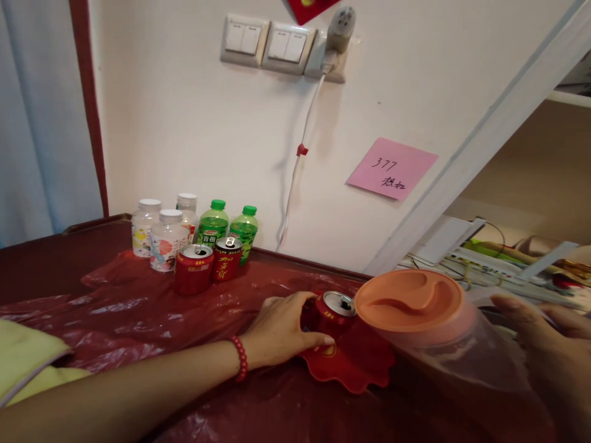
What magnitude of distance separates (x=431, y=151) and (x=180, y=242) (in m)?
0.580

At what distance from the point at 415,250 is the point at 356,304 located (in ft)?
1.479

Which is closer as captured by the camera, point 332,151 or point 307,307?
point 307,307

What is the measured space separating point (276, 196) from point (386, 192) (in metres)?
0.266

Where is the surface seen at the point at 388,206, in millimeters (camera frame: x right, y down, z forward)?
(226, -49, 510)

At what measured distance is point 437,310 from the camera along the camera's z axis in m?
0.224

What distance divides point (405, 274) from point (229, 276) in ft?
1.062

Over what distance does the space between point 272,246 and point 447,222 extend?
1.603 ft

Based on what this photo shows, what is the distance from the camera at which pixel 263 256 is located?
1.843ft

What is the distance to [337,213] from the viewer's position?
519mm

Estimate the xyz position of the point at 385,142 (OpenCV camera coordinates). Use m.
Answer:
(0.189, -0.225, 0.442)

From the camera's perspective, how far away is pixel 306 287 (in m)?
0.470

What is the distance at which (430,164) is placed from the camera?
1.518ft

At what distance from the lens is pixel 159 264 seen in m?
0.367

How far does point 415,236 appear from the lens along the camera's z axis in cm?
54.9

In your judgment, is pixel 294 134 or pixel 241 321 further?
pixel 294 134

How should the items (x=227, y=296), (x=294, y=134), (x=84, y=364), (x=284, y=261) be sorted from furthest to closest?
(x=284, y=261) > (x=294, y=134) > (x=227, y=296) > (x=84, y=364)

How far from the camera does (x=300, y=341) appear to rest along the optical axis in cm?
25.2

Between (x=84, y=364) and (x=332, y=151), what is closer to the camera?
(x=84, y=364)

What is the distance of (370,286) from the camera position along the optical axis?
11.53 inches

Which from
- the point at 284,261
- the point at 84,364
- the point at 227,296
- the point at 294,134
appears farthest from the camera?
the point at 284,261

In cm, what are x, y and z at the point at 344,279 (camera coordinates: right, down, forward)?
(12.9, 20.9, 54.8)

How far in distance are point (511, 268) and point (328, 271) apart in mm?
632
